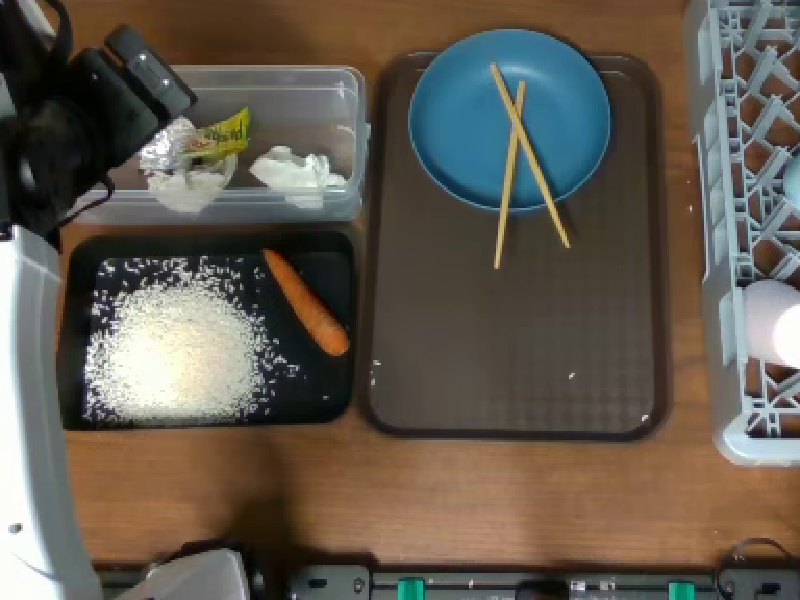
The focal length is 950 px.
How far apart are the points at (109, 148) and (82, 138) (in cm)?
4.3
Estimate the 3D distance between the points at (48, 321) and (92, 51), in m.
0.214
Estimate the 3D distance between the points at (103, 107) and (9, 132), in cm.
15.8
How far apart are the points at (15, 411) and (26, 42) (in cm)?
21.5
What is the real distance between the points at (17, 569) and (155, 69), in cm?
34.0
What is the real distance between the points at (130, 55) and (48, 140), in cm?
16.0
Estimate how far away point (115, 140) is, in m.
0.612
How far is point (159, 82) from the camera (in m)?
0.625
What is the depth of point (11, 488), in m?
0.397
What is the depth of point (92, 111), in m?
0.588
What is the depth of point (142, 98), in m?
0.608
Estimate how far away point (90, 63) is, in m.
0.602
